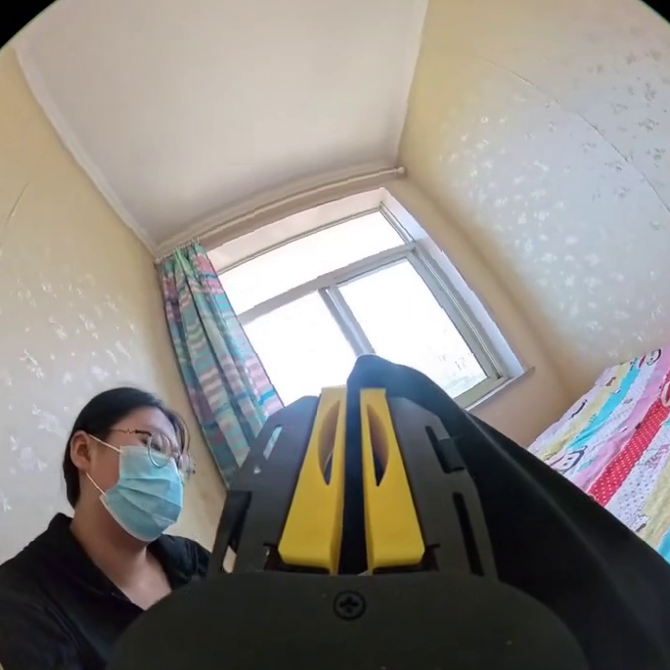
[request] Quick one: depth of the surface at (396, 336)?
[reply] 2.19 meters
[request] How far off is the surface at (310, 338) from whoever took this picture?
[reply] 2.21 meters
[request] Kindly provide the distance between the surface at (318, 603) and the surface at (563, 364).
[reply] 2.34 meters
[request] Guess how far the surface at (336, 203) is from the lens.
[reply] 2.44 meters
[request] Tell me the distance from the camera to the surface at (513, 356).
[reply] 1.79 meters
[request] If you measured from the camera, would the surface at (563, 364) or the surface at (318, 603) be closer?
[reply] the surface at (318, 603)
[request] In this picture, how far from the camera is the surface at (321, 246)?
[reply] 2.56 meters
